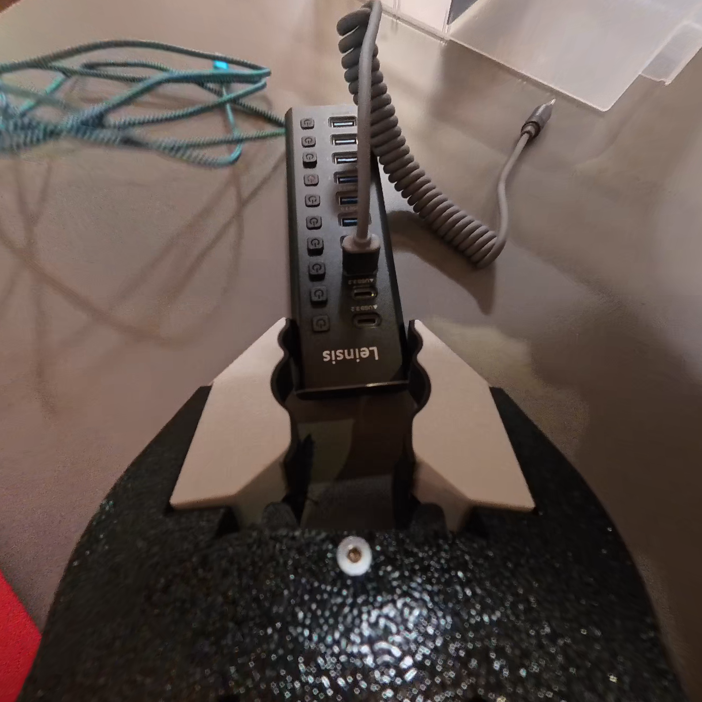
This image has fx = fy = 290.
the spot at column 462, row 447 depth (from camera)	7.3cm.
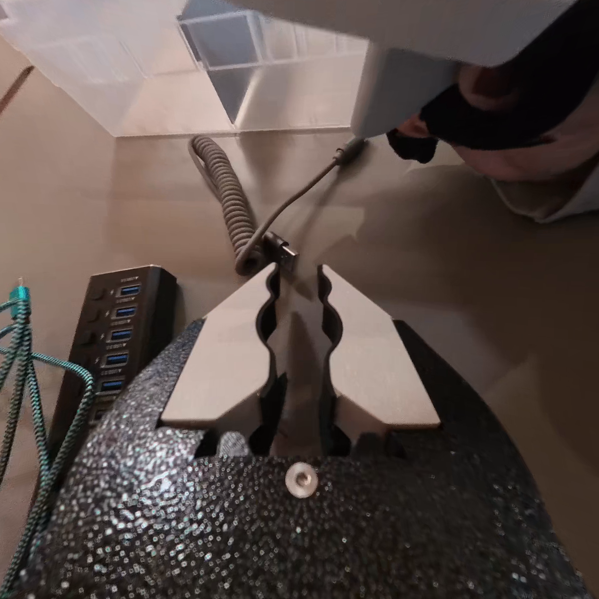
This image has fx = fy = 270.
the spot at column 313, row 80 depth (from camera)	17.2cm.
